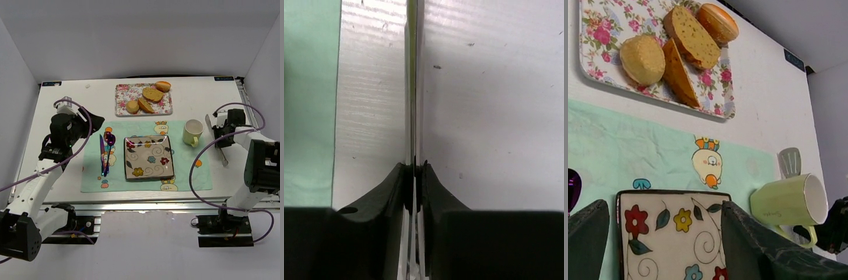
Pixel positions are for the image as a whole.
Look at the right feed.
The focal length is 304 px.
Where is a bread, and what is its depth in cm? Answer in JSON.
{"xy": [643, 59], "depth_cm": 39.3}
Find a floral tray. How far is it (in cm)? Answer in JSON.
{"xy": [595, 55], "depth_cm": 39.0}
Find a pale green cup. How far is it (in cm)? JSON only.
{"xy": [785, 201], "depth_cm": 48.5}
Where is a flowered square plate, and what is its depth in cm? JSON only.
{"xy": [673, 278], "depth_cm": 39.7}
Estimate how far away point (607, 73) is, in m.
0.40
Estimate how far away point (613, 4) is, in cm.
42.6
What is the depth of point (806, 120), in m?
0.78
